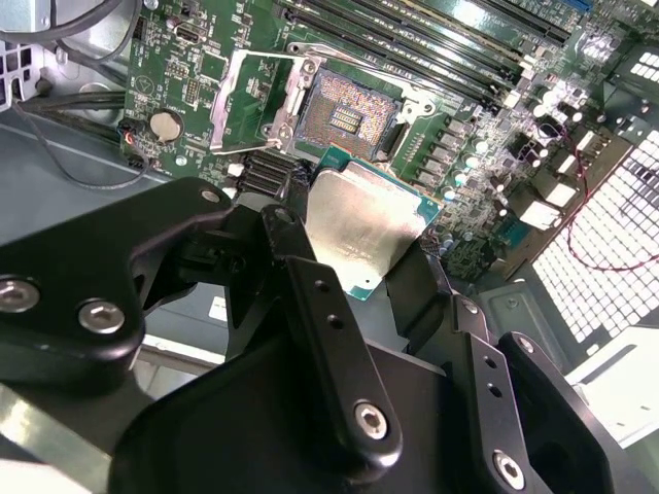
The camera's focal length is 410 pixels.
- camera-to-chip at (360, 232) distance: 146 mm
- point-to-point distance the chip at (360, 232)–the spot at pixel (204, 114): 185 mm
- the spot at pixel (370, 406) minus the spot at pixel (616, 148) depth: -190 mm
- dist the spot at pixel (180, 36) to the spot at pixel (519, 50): 206 mm
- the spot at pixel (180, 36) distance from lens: 245 mm
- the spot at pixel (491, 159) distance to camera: 291 mm
